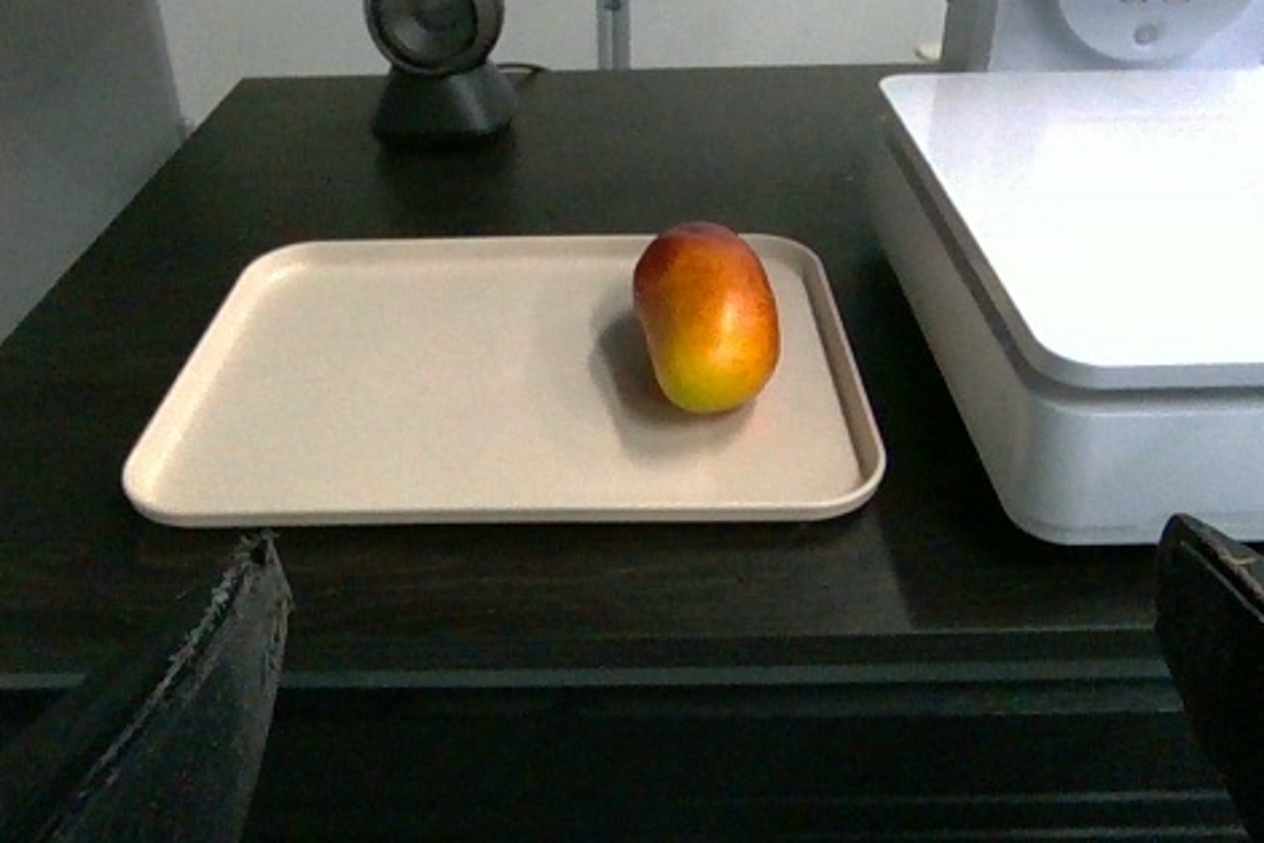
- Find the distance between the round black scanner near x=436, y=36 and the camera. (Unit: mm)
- about 715mm
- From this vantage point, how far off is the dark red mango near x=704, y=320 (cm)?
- about 44.2cm
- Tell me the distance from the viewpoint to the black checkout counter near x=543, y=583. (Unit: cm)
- about 39.0cm
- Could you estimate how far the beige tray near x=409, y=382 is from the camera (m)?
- about 0.492m
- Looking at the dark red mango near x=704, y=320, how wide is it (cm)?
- about 5.8cm
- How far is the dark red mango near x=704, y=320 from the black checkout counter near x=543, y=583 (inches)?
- about 4.9in
